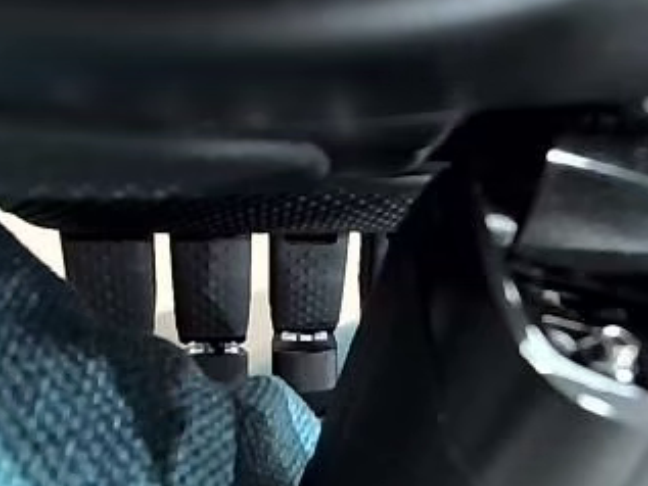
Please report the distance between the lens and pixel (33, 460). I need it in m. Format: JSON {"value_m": 0.065}
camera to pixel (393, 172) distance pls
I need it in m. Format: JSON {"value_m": 0.072}
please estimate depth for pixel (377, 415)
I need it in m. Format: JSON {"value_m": 0.065}
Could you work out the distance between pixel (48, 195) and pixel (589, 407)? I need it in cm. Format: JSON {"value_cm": 6.1}
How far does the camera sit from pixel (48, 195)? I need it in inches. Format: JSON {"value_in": 2.8}
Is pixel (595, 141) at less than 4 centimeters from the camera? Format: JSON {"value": false}
